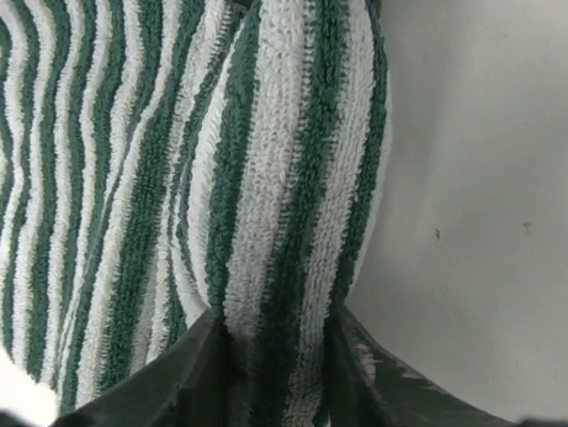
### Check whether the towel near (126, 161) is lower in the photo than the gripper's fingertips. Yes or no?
No

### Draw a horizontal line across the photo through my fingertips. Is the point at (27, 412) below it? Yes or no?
Yes

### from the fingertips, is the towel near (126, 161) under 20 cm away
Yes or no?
Yes

